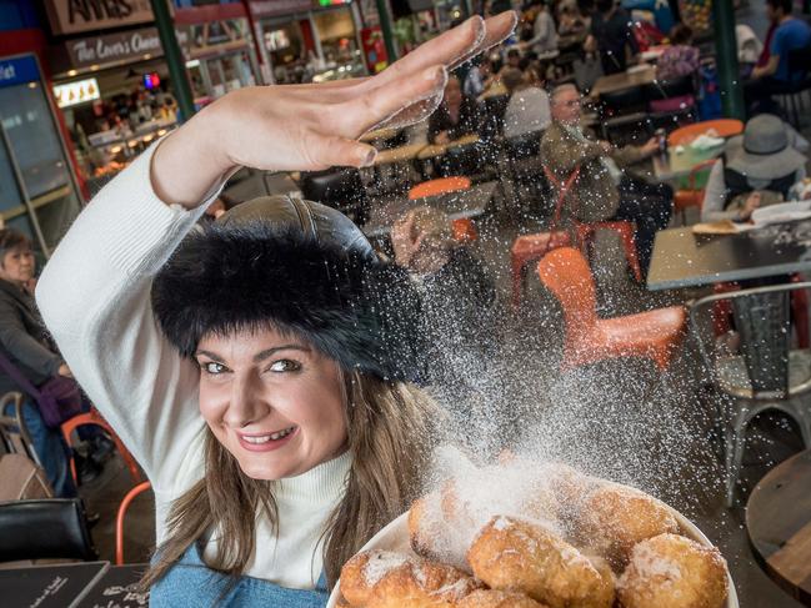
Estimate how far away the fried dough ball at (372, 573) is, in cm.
96.2
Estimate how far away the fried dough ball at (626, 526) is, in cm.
98.9
